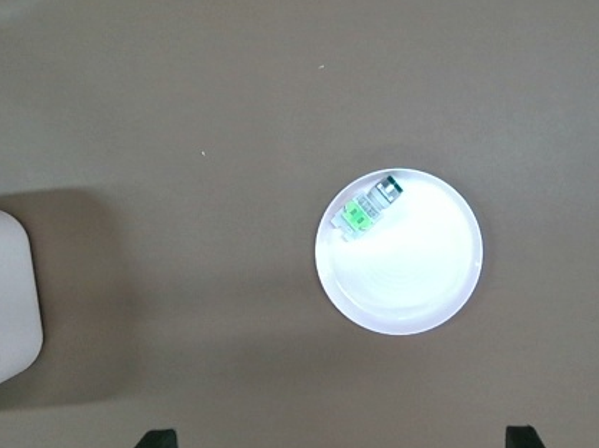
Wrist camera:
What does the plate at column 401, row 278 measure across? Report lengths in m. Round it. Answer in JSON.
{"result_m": 0.18}
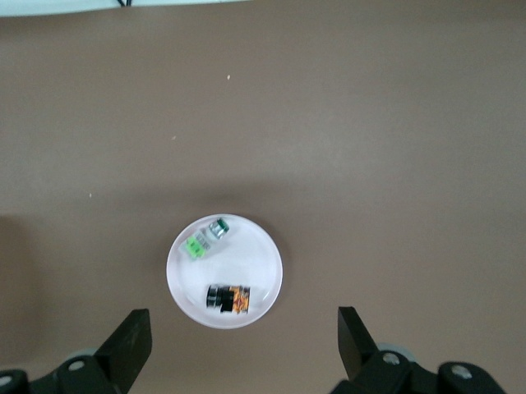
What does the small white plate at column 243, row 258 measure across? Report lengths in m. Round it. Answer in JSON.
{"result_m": 0.18}
